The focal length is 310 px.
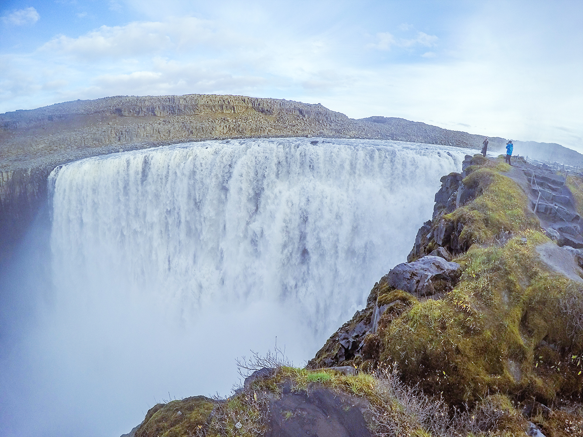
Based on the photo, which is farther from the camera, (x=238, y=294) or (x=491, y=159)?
(x=238, y=294)

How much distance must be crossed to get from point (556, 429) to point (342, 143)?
74.2 feet

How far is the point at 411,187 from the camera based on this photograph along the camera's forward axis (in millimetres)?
18797

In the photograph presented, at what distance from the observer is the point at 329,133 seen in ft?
163

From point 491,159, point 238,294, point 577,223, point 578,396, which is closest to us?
point 578,396

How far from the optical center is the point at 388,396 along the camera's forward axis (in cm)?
454

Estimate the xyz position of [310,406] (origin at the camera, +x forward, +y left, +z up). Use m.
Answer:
(4.55, -0.28, -2.79)

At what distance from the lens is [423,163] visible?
18719mm

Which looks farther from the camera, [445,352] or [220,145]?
[220,145]

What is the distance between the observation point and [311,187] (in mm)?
20078

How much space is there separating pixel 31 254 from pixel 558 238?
34775 mm

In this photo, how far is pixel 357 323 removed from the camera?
9422mm

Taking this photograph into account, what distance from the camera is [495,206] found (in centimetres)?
1102

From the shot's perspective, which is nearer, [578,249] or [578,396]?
[578,396]

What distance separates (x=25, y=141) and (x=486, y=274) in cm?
4988

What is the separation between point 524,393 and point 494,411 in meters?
1.07

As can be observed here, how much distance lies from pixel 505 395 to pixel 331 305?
45.0ft

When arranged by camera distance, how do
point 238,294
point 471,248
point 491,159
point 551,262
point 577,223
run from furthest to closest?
point 238,294 > point 491,159 > point 577,223 > point 471,248 > point 551,262

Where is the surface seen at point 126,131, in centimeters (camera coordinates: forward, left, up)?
(4316, 2318, 1223)

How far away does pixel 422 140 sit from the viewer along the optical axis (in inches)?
1802

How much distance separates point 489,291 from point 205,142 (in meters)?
31.1

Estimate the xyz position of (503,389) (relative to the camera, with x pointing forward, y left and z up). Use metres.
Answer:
(5.13, -3.54, -2.86)

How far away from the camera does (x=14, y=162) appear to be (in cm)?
3081
